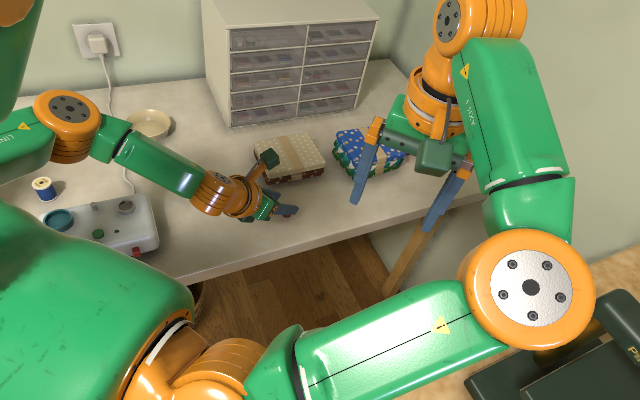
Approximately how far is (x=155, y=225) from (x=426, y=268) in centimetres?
101.4

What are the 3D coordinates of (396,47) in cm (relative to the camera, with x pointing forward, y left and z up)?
(132.1, -25.3, 50.4)

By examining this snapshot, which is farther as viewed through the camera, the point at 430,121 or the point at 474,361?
the point at 430,121

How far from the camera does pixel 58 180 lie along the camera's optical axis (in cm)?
81.0

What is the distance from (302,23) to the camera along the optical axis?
85.2 cm

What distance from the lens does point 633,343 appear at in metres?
0.390

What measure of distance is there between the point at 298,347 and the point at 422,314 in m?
0.083

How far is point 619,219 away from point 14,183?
3.956ft

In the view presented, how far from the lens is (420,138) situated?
379 millimetres

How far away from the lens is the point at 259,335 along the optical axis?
1436mm

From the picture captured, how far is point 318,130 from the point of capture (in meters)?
1.040

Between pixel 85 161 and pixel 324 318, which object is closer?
pixel 85 161

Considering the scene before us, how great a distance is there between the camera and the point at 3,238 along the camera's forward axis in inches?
11.44

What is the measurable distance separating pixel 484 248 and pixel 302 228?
0.598 meters

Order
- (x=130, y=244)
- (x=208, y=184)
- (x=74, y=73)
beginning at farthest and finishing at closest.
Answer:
(x=74, y=73) → (x=130, y=244) → (x=208, y=184)

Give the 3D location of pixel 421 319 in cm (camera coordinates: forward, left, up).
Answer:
(24.8, -6.3, -7.4)

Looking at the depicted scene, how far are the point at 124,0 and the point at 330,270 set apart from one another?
3.821 feet

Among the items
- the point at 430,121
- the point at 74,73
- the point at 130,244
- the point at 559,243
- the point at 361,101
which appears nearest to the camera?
the point at 559,243

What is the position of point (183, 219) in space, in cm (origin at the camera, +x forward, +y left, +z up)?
(79.5, 27.1, -3.9)

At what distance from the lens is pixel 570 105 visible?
33.10 inches

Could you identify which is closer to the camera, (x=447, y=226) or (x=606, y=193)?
(x=606, y=193)

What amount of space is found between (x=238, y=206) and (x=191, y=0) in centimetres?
62.7

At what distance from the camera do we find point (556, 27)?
2.728ft
